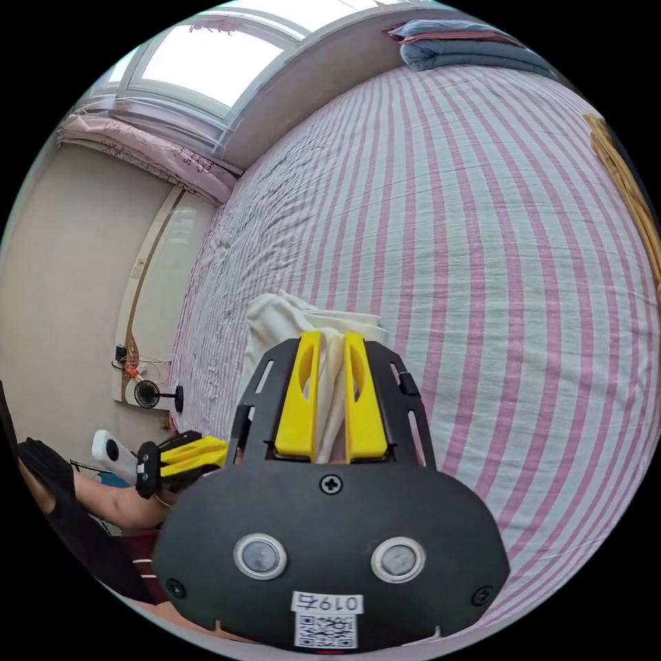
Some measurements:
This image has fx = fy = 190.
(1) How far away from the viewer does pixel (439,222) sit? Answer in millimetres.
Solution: 170
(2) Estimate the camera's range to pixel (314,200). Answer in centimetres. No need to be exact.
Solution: 34
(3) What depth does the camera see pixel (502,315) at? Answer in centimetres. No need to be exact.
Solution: 12
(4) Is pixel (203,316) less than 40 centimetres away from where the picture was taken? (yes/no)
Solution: No.
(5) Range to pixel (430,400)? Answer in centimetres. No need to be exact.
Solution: 15
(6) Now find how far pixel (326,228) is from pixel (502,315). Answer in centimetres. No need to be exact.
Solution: 28
